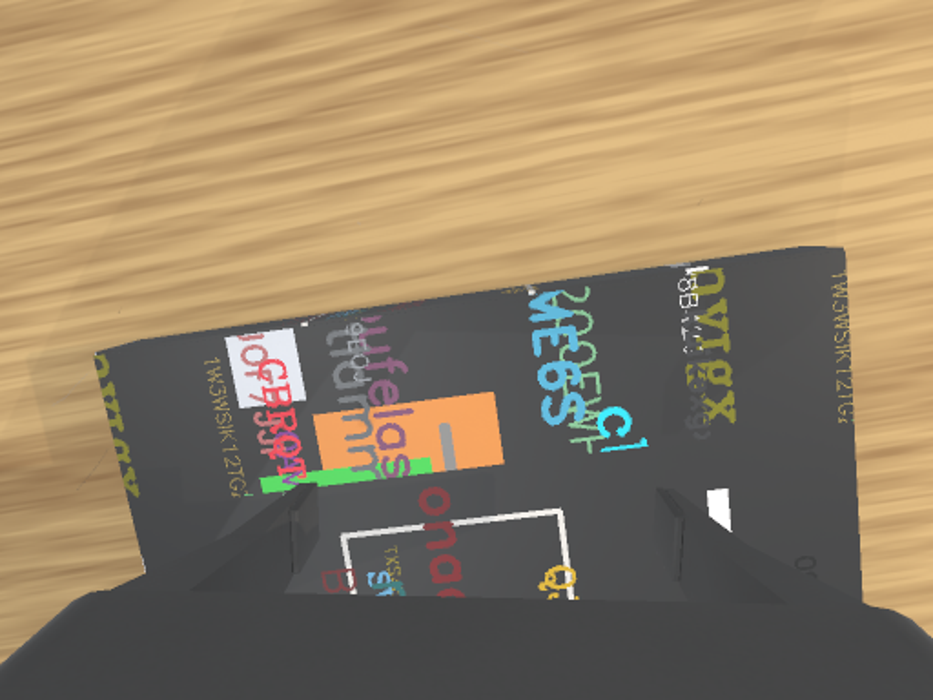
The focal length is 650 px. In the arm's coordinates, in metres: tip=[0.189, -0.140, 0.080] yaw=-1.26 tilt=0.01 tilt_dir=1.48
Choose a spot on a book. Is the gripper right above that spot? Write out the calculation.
Book: at (511, 431)
Where the gripper would land: (486, 466)
Offset right in the image ≈ 0.007 m
Offset up in the image ≈ 0.011 m
Image right, in the arm's axes = (cos(yaw), sin(yaw)) = (cos(-1.26), sin(-1.26)) = (0.306, -0.952)
Image up, in the arm's axes = (-sin(yaw), cos(yaw)) = (0.952, 0.306)
Move = offset right · image right + offset up · image up = 0.007 · (0.306, -0.952) + 0.011 · (0.952, 0.306) = (0.013, -0.003) m
Target = tip + move = (0.189, -0.140) + (0.013, -0.003) = (0.202, -0.143) m
Distance to move = √(0.013² + (-0.003)²) = 0.013 m
Lined up (within 0.02 m)? 0.013 < 0.02, so yes
